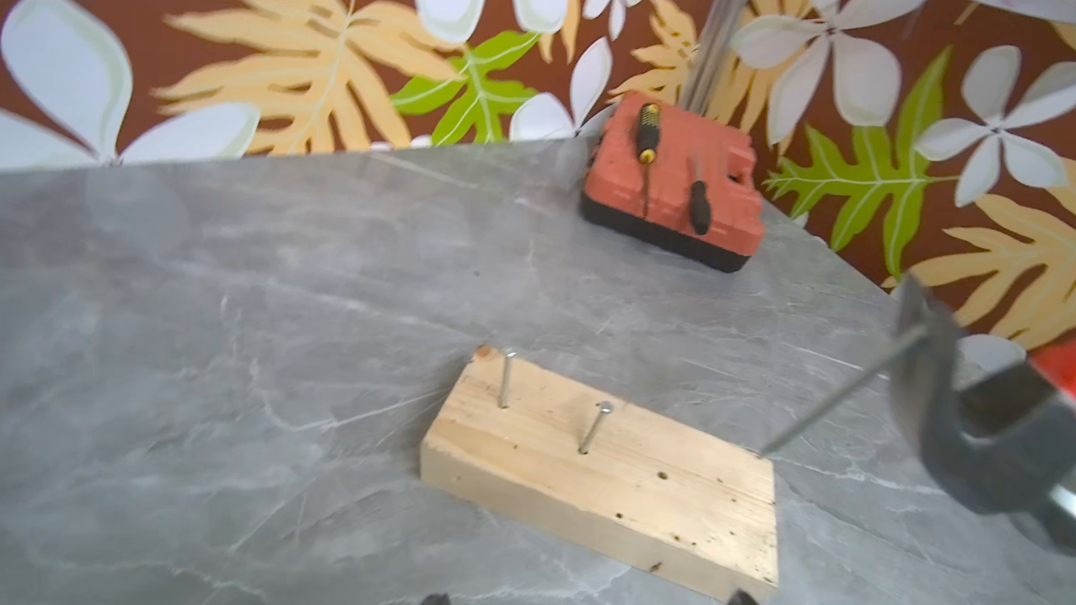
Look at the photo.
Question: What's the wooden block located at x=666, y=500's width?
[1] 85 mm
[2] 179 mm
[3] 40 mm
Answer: 1

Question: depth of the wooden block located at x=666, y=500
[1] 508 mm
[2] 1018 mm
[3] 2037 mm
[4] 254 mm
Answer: 4

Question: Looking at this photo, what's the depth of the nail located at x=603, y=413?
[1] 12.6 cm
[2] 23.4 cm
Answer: 2

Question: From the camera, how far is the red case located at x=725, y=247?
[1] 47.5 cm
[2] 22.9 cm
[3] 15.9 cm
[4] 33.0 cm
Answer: 1

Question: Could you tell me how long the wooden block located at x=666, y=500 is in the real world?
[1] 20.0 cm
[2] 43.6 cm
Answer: 1

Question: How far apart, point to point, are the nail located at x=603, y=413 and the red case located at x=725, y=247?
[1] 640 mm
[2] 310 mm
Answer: 2

